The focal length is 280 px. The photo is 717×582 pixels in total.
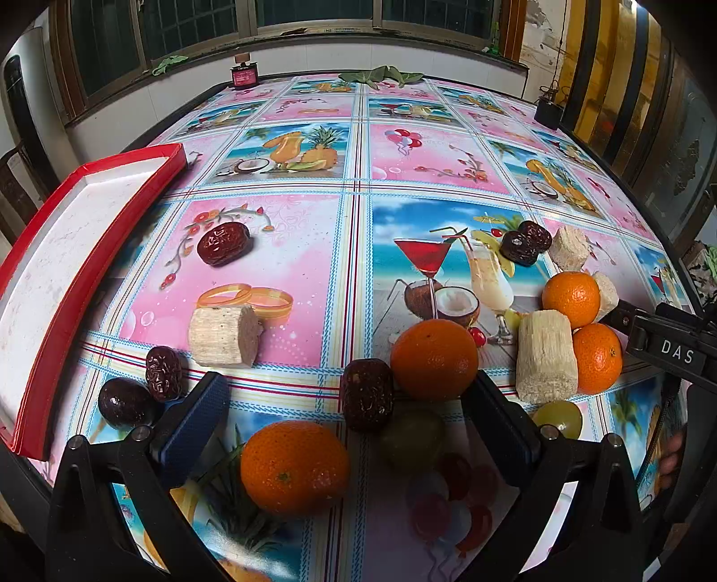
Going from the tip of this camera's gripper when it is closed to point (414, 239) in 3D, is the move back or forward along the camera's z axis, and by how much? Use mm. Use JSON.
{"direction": "forward", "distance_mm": 33}

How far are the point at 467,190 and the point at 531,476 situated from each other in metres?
0.21

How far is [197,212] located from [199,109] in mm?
397

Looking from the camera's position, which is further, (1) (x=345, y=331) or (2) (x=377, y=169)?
(2) (x=377, y=169)

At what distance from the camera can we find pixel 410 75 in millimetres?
436

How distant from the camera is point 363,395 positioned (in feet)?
0.31

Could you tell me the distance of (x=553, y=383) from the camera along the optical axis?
8.9cm

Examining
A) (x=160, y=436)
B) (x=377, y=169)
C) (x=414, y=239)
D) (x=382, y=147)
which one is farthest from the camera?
(x=382, y=147)

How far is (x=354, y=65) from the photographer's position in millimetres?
953

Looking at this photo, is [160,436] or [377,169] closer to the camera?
[160,436]

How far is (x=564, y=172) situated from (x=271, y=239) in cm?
36.5

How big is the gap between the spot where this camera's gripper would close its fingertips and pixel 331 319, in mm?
23

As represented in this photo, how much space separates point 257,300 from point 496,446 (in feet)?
0.41

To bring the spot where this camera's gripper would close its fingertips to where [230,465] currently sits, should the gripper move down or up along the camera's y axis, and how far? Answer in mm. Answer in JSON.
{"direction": "down", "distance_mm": 36}

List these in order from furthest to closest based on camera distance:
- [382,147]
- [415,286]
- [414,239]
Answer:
[382,147] → [414,239] → [415,286]

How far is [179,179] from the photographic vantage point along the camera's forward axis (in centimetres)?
22.1

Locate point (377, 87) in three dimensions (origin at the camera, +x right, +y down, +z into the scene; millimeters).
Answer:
(60, -378, 403)

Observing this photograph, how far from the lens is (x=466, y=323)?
0.13m

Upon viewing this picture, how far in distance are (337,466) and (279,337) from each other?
6.8cm

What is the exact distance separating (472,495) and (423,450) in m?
0.04

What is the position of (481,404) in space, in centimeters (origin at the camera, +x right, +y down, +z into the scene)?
(5.0, 4.1, 8.7)

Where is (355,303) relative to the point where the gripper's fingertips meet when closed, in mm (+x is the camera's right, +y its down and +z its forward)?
(5, -30, 7)

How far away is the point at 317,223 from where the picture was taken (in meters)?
0.17

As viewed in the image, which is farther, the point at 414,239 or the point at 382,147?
the point at 382,147

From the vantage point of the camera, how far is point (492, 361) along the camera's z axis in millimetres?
117

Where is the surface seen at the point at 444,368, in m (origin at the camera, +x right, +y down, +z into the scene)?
(0.035, 0.027, 0.090)

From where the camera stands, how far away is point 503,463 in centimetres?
6.5
